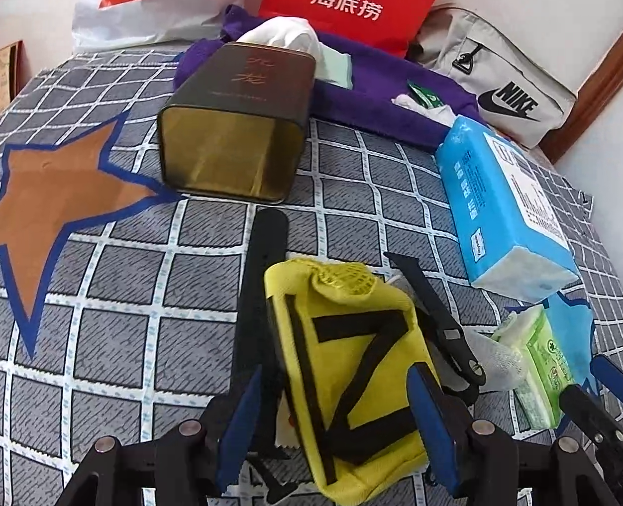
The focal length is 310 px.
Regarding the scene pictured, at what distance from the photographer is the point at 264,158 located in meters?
0.160

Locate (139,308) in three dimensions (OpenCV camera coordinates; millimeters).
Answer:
(-83, 24, 128)

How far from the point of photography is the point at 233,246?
6.42 inches

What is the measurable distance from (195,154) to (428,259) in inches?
6.36

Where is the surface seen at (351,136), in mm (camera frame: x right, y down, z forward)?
(33, -105, 258)

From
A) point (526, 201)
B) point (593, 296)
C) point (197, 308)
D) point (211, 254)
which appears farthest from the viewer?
point (593, 296)

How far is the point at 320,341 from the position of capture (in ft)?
0.382

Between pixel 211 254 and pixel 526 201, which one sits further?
pixel 526 201

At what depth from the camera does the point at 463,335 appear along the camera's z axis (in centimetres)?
14.9

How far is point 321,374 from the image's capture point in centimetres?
11.0

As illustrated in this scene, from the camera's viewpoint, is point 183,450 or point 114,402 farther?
point 114,402

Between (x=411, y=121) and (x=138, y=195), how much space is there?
0.233m

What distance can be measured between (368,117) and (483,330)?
0.203m

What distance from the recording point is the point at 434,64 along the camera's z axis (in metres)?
0.397

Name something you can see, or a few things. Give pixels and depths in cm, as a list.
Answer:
- yellow pouch (357, 392): 11.3 cm
- dark tin box (233, 139): 14.9 cm
- purple cloth (382, 89): 34.4 cm

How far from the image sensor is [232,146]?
0.153 meters

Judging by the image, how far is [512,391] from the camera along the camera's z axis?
6.19 inches

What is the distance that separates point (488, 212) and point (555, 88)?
0.473 metres
